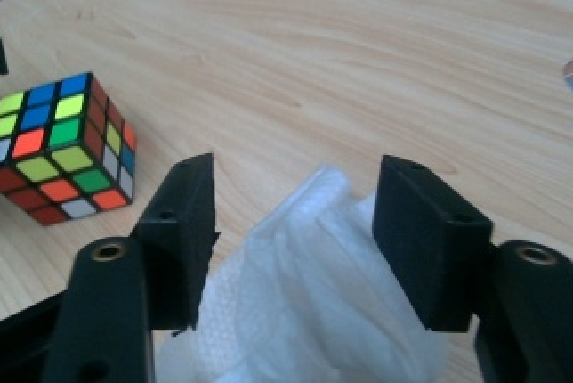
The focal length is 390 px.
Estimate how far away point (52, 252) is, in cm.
21.5
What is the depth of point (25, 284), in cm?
20.5
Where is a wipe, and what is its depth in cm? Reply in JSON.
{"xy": [308, 319], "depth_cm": 14.7}
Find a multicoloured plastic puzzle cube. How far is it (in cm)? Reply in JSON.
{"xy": [57, 155], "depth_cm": 18.4}
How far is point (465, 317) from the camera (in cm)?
7.6
